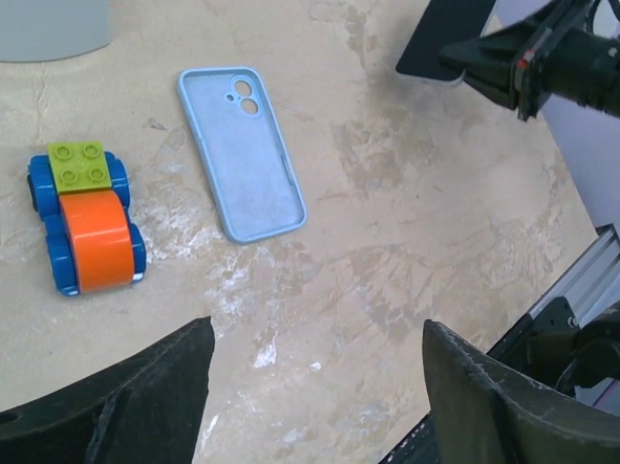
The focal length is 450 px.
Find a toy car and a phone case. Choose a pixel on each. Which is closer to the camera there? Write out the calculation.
Toy car: pixel (77, 178), depth: about 28.1 cm
Phone case: pixel (258, 199), depth: about 38.9 cm
Depths: 28.1 < 38.9
Answer: toy car
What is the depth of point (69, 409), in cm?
7.8
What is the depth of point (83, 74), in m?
0.333
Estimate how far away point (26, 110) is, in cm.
30.9
